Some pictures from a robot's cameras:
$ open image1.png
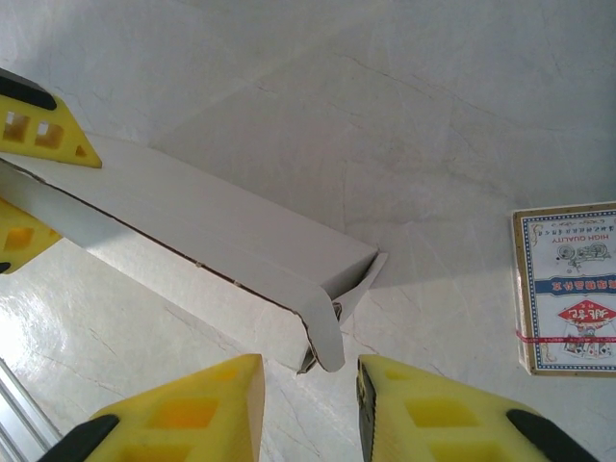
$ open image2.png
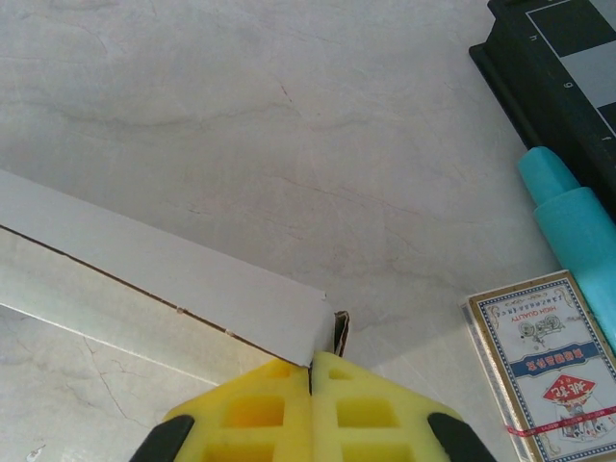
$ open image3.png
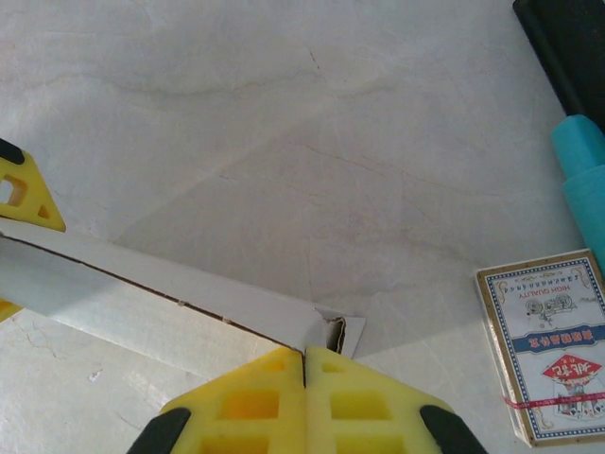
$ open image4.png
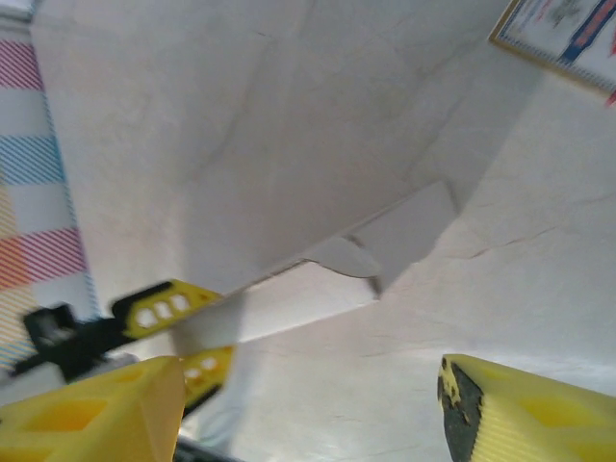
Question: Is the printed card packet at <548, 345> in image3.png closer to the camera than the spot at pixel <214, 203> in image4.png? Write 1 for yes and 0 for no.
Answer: 1

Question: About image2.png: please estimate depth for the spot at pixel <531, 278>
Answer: 22.5 cm

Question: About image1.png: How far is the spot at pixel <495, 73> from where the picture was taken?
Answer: 22.3 cm

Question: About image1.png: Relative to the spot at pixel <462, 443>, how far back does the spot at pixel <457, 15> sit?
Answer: 17.2 cm

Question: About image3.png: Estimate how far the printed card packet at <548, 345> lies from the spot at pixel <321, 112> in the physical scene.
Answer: 20.0 cm

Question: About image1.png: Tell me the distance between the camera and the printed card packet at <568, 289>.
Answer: 19.4 cm

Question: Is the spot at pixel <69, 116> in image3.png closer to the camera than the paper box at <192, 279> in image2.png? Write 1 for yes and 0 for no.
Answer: 0

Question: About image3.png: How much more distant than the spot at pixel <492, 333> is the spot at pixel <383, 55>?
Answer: 7.5 cm

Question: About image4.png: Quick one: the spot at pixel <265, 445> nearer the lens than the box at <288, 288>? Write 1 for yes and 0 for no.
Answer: 0

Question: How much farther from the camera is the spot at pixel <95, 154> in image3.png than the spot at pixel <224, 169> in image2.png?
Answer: 4.2 cm

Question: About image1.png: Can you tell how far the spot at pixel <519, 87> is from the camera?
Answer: 21.9 cm

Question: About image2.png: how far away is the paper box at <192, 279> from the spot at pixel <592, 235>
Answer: 21.0 cm

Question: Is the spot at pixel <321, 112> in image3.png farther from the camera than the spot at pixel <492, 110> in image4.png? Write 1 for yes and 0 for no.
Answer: 1

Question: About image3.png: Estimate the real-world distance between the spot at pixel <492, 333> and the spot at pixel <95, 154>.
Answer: 31.8 cm

